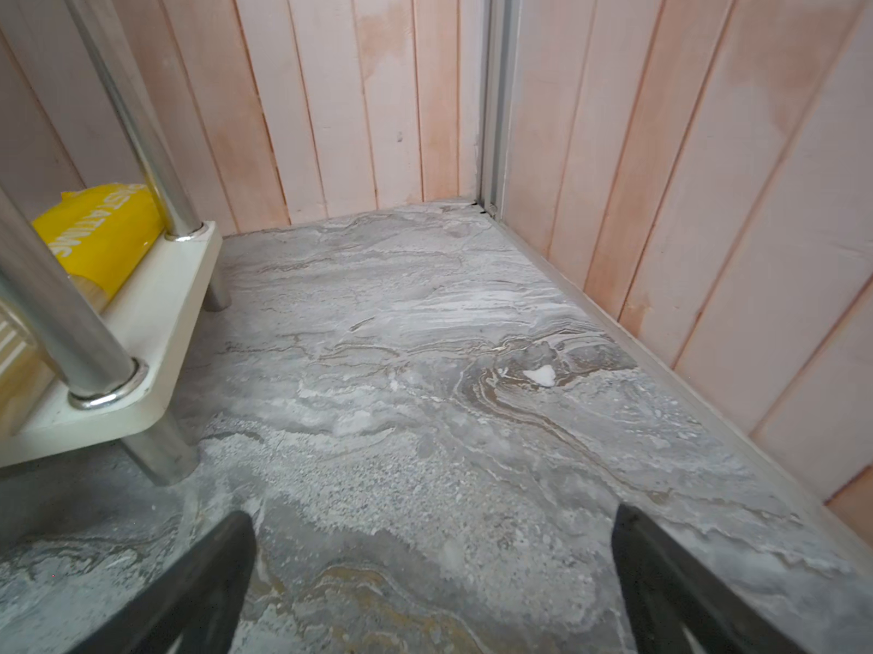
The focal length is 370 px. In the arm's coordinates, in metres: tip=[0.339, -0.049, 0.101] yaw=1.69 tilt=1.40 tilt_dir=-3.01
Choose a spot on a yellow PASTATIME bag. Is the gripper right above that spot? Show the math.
Yellow PASTATIME bag: pixel (99, 230)
Where the gripper would land: (448, 652)
Gap right in the picture ≈ -0.224 m
Gap up in the picture ≈ 0.182 m
Picture right, in the arm's axes = (cos(yaw), sin(yaw)) = (cos(1.69), sin(1.69)) = (-0.119, 0.993)
Picture up, in the arm's axes = (-sin(yaw), cos(yaw)) = (-0.993, -0.119)
Move = gap right * picture right + gap up * picture up = -0.224 * (-0.119, 0.993) + 0.182 * (-0.993, -0.119) = (-0.154, -0.244) m
New position = tip + move = (0.339, -0.049) + (-0.154, -0.244) = (0.185, -0.293) m
Length of the move = sqrt((-0.154)^2 + (-0.244)^2) = 0.289 m
Lined up (within 0.02 m)? 0.289 >= 0.02, so no
